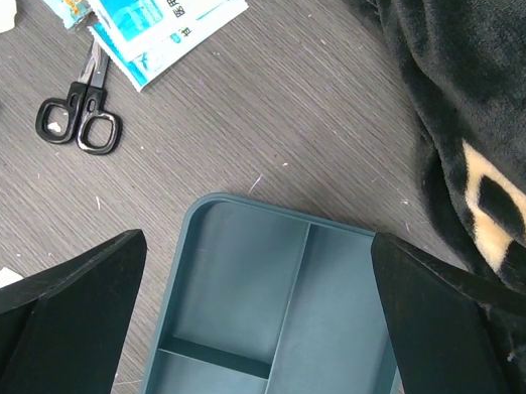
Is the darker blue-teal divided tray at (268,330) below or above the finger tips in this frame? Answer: below
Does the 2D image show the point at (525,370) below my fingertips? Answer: yes
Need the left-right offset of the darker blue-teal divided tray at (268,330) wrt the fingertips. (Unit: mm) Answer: 6 to the right
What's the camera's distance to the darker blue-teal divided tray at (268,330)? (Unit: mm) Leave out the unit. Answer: 274
